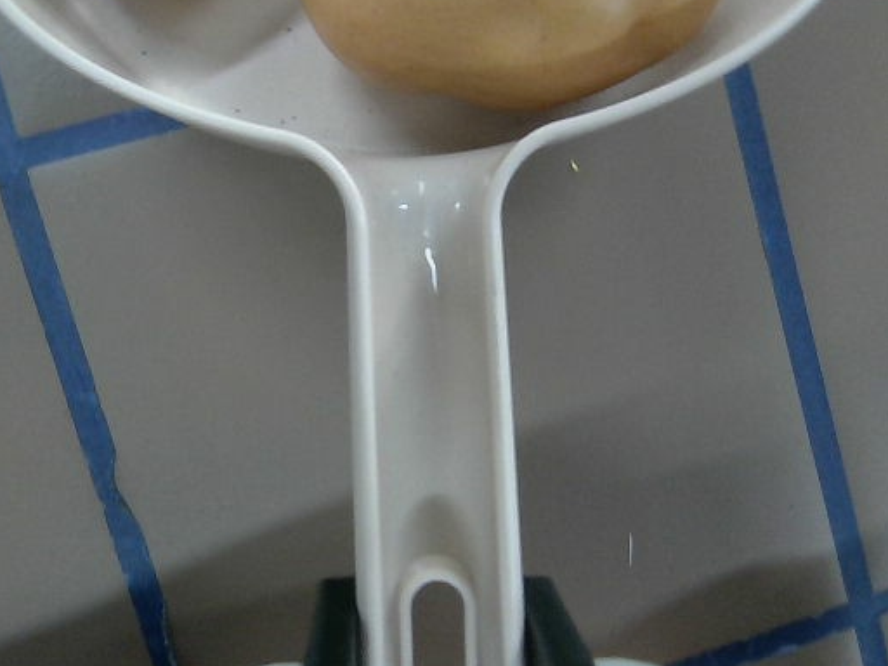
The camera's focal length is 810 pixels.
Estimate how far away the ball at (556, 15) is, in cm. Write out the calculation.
Physical span ≈ 9.9 cm
Opposite edges: (309, 15), (710, 15)
Span in pixels = 710 - 309 = 401 px
Depth = focal length × physical span / span in pixels = 810 × 9.9 / 401 = 20.0 cm
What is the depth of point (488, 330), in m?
0.152
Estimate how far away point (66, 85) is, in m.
0.263
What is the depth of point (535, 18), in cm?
19.2
